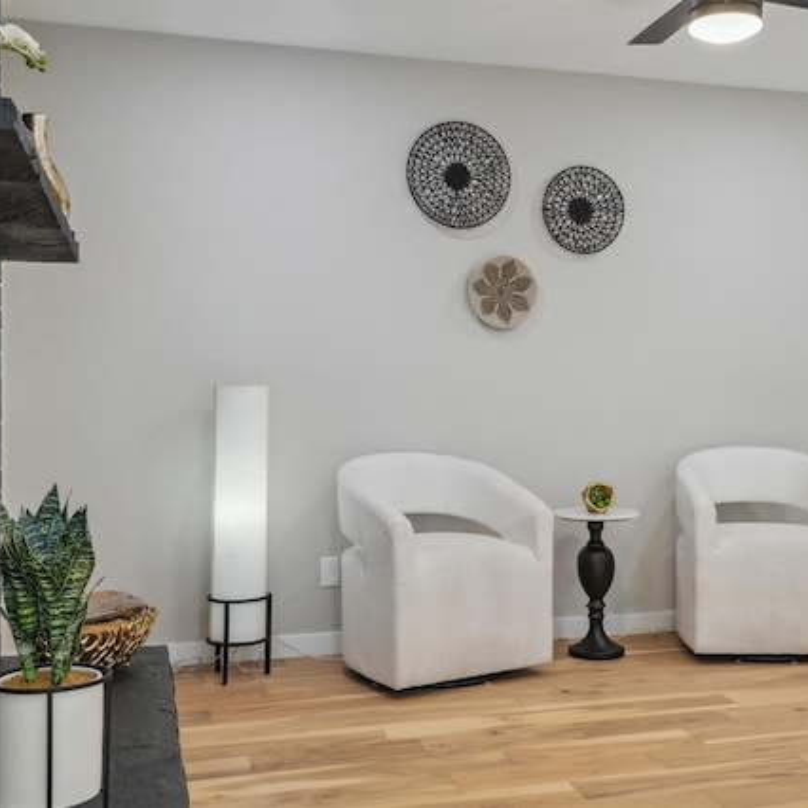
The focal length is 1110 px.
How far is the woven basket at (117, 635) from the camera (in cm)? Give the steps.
Endpoints: (128, 592), (108, 669)
True size ≈ 20.7 cm
Apparent size = √((128 - 108)² + (669 - 592)²) = 80 px
Distance = focal length · true size / apparent size = 1110 · 20.7 / 80 = 287.2 cm
